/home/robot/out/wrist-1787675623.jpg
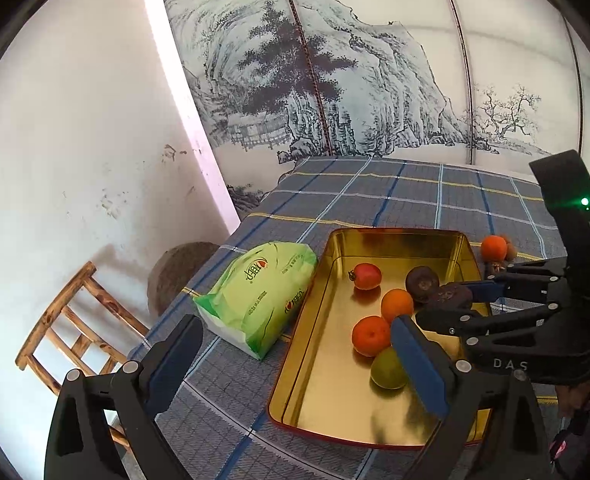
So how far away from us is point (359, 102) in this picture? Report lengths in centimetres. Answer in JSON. {"estimate_cm": 62.8}
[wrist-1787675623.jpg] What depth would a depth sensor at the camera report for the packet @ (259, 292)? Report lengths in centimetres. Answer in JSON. {"estimate_cm": 23.0}
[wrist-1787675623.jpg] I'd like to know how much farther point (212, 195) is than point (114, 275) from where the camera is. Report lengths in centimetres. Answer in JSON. {"estimate_cm": 40.8}
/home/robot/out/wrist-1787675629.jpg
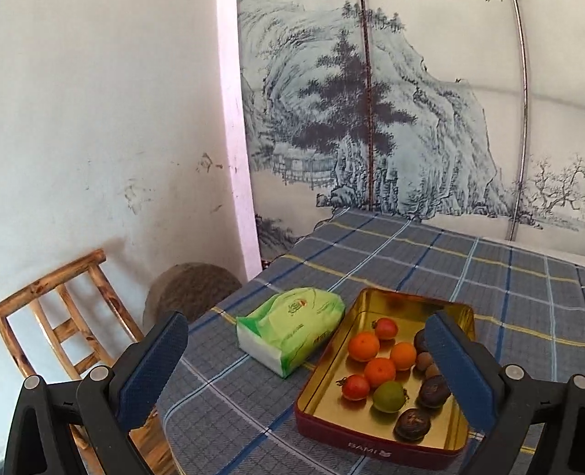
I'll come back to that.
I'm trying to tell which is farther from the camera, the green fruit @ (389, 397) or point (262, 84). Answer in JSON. {"estimate": "point (262, 84)"}
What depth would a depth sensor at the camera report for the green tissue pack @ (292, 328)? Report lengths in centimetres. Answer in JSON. {"estimate_cm": 34.0}
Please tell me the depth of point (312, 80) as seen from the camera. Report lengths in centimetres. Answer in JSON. {"estimate_cm": 82.9}
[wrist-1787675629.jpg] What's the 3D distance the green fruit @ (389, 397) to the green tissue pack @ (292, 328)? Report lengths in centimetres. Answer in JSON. {"estimate_cm": 14.5}
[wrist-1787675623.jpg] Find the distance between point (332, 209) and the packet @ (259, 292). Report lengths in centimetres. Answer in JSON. {"estimate_cm": 26.0}
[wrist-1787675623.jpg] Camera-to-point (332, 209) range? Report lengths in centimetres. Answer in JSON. {"estimate_cm": 44.0}
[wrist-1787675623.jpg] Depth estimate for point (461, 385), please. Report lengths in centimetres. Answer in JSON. {"estimate_cm": 5.1}
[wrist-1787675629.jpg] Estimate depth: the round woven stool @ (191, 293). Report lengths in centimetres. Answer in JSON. {"estimate_cm": 93.9}
